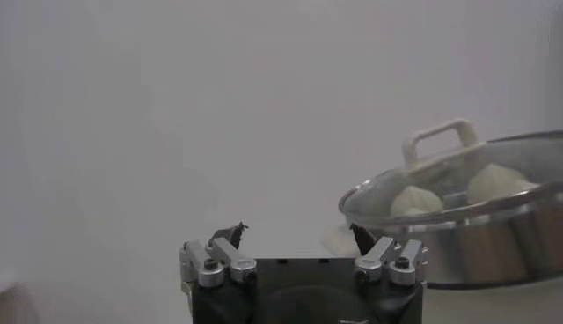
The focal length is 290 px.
### Which is further into the scene, the covered steamer at (475,233) or the surface at (384,41)?
A) the surface at (384,41)
B) the covered steamer at (475,233)
A)

### What's nearer the camera in this picture, the surface at (436,63) or the surface at (158,56)?
A) the surface at (158,56)
B) the surface at (436,63)
A)

### How far are the surface at (384,41) and the covered steamer at (475,233) from each other?
A) 26.0 cm
B) 54.6 cm
B)

### Is the surface at (317,48) more distant from the camera than 30 cm?
A) No
B) Yes
B)

### Work out how far the surface at (185,102) is from the camera's viewpoint.
A) 224.6 cm
B) 60.1 cm
C) 116.1 cm
D) 31.1 cm
B)

